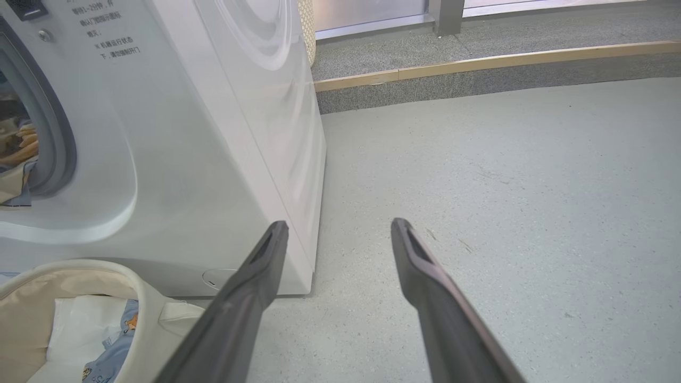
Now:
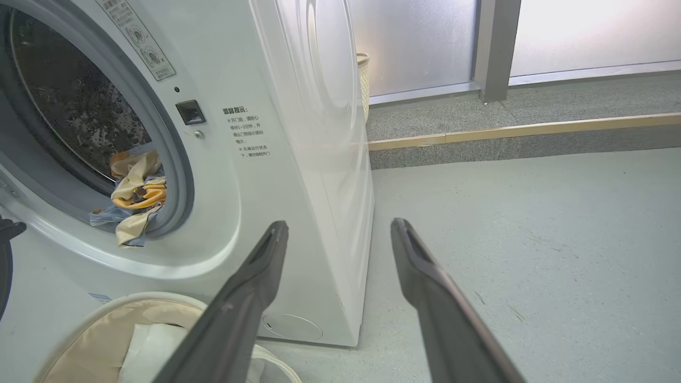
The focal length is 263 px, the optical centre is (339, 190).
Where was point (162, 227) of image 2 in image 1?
[47, 182]
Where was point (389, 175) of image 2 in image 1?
[342, 119]
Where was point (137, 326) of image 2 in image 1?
[58, 301]
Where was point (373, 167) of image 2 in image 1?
[324, 110]
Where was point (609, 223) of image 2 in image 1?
[554, 154]
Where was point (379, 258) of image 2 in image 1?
[332, 204]
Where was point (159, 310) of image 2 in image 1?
[78, 280]
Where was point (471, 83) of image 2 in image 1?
[425, 15]
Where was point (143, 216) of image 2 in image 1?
[18, 167]
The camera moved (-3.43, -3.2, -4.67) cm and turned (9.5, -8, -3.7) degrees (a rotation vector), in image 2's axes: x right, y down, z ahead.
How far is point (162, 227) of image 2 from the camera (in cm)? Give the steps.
Match in image 1: (47, 182)
Lens distortion: too large to triangulate
Depth by eye: about 37.0 cm
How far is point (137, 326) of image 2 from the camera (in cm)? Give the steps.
Match in image 1: (58, 301)
Lens distortion: too large to triangulate
Depth by eye: about 46.3 cm
